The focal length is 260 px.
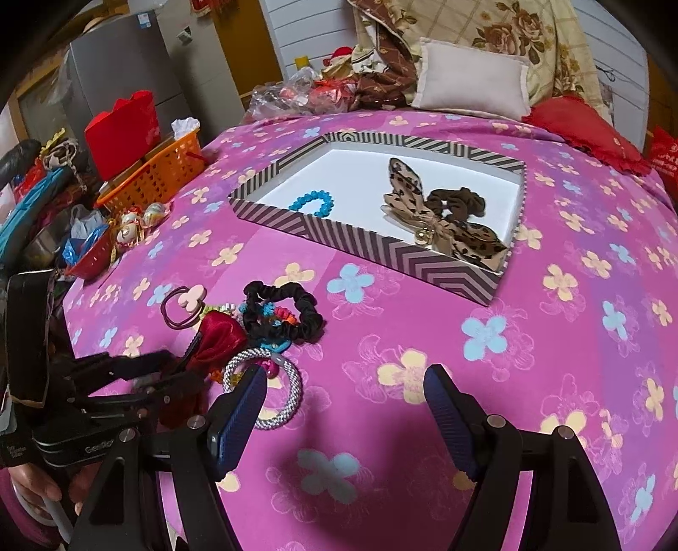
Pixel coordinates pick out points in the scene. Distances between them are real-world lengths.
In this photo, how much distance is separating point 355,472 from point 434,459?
4.7 centimetres

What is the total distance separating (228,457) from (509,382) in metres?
0.163

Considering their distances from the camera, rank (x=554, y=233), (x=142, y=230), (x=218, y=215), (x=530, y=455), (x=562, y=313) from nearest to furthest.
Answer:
1. (x=530, y=455)
2. (x=562, y=313)
3. (x=554, y=233)
4. (x=218, y=215)
5. (x=142, y=230)

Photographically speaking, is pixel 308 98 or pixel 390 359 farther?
pixel 308 98

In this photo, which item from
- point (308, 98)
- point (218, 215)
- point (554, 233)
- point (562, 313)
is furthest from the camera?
point (308, 98)

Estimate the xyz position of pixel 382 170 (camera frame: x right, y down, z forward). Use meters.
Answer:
(0.057, -0.182, 0.329)

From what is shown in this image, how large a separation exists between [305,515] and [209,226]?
371 millimetres

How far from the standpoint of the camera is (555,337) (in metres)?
0.147

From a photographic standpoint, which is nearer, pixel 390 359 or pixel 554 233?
pixel 390 359

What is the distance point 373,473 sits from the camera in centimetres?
12.7

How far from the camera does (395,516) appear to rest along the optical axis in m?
0.107

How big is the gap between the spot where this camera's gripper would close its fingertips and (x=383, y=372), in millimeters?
46

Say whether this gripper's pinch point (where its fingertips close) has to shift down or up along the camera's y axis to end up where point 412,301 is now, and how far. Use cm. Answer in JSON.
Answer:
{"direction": "up", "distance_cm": 3.6}

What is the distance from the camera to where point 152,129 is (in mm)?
412

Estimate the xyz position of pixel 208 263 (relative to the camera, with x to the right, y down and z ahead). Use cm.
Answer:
(-15.9, -4.5, 28.2)

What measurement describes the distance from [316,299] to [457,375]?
12.3 centimetres

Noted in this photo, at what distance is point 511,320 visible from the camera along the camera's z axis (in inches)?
6.50

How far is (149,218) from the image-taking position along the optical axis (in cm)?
38.5

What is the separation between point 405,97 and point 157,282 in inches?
35.93

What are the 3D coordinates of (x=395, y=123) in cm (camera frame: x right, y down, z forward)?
(11.7, -38.6, 46.4)

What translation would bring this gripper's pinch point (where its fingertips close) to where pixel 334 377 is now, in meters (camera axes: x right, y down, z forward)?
(-0.006, 0.014, 0.041)

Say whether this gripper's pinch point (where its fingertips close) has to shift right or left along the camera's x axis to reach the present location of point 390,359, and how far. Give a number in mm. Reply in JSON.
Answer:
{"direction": "right", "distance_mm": 31}

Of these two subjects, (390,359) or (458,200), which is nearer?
(390,359)

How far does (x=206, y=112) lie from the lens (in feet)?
4.037

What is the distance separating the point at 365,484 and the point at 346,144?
458mm

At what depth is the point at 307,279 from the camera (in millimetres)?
231

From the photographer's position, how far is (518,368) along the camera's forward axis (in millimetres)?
143
